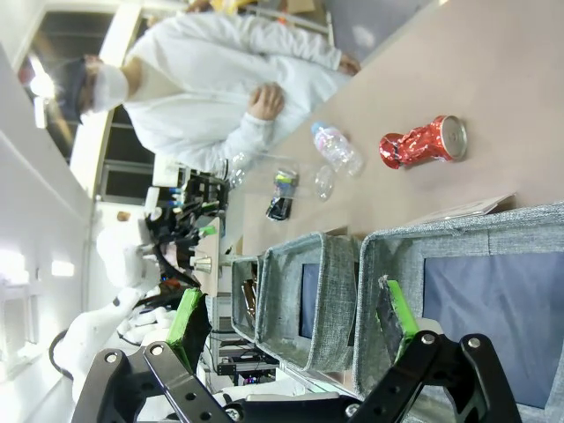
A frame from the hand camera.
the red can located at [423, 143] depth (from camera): 36.1 cm
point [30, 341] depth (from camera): 226.8 cm
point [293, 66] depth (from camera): 88.3 cm
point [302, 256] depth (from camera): 71.0 cm
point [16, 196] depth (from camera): 238.8 cm
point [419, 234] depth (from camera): 34.6 cm
